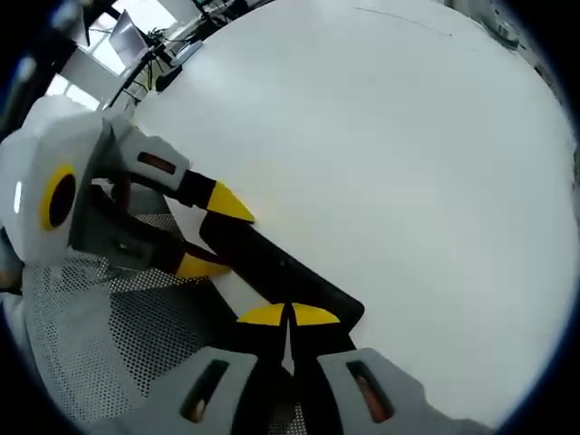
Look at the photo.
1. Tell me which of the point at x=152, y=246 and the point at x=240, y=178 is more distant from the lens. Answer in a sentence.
Comparing how far the point at x=152, y=246 and the point at x=240, y=178 are from the camera, the farther is the point at x=240, y=178.
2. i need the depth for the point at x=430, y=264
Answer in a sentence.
In camera coordinates, the point at x=430, y=264 has a depth of 109 mm.
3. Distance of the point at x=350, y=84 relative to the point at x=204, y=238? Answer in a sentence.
Going straight from the point at x=204, y=238 to the point at x=350, y=84 covers 221 mm.
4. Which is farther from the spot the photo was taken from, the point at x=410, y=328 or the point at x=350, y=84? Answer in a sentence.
Between the point at x=410, y=328 and the point at x=350, y=84, the more distant from the lens is the point at x=350, y=84.
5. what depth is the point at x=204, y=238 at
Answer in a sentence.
The point at x=204, y=238 sits 167 mm from the camera.
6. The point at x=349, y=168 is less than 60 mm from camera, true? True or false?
false
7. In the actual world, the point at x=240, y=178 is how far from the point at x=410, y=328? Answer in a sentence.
The distance of the point at x=240, y=178 from the point at x=410, y=328 is about 196 mm.
